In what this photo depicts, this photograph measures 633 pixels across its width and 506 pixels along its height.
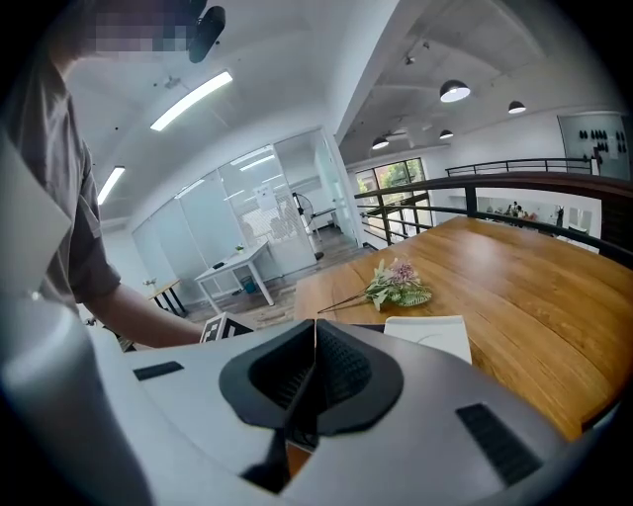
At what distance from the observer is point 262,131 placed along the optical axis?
2104 millimetres

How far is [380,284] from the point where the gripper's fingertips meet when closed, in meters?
0.344

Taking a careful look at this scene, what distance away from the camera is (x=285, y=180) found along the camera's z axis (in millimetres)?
2382

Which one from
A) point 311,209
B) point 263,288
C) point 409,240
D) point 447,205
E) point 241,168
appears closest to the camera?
point 409,240

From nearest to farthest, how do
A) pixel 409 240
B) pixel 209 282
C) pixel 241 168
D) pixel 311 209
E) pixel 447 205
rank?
pixel 409 240
pixel 241 168
pixel 209 282
pixel 311 209
pixel 447 205

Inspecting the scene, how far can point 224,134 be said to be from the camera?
2041mm

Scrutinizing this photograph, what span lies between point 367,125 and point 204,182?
466.6cm

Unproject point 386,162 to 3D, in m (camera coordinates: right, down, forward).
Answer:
(2.587, -3.290, 4.886)

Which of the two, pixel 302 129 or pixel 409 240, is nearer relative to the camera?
pixel 409 240

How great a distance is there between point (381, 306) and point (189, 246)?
11.861 feet

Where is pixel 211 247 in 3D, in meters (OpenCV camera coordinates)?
(-2.110, -0.041, 2.602)

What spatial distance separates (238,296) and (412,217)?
6999mm

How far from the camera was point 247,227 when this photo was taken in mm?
2549

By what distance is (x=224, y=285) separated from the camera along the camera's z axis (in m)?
2.809

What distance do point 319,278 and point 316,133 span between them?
279.3cm

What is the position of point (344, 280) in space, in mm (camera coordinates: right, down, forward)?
(102, 116, 553)

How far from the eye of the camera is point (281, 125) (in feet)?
6.874

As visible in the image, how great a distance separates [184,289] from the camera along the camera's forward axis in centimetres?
284.5

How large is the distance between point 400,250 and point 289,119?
111.21 inches

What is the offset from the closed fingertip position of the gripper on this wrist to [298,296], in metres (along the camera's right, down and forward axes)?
(-0.068, 0.130, 0.453)

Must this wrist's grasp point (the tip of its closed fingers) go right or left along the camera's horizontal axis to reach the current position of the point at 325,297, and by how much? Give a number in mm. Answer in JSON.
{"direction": "right", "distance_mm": 35}

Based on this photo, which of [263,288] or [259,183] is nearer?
[263,288]

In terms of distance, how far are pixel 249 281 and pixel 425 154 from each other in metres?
7.799

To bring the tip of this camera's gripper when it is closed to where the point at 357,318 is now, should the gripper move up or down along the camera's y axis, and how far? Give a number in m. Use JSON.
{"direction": "down", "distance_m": 0.130}

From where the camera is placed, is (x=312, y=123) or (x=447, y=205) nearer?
(x=312, y=123)

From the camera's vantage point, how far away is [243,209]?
245.8 cm

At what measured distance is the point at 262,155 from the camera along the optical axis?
7.339 ft
